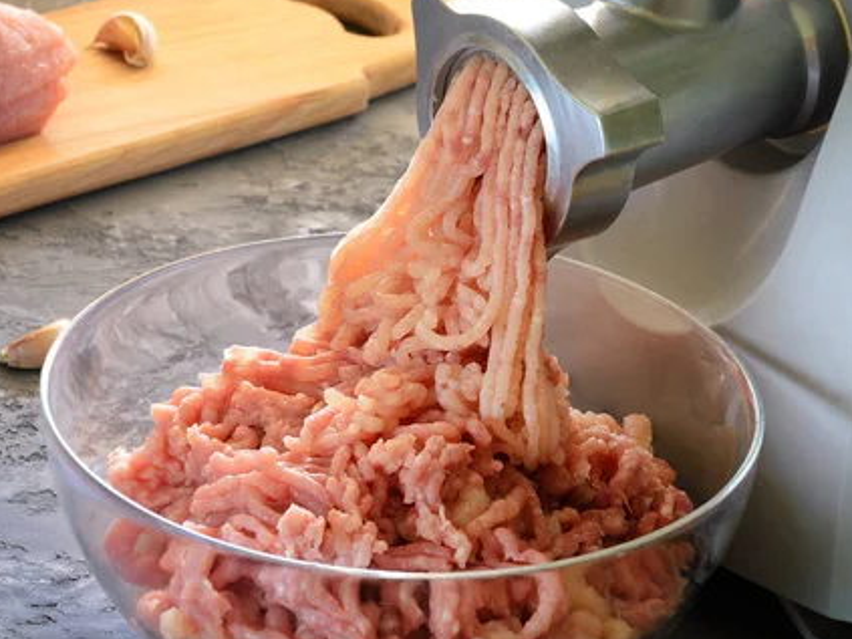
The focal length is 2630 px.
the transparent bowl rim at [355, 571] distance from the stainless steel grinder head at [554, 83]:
13.3 cm
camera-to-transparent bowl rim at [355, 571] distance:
61.7 cm
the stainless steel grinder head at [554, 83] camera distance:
65.6 cm
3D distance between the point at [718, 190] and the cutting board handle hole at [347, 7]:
48.6 cm
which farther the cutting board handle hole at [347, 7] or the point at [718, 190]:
the cutting board handle hole at [347, 7]
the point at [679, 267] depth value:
75.9 cm
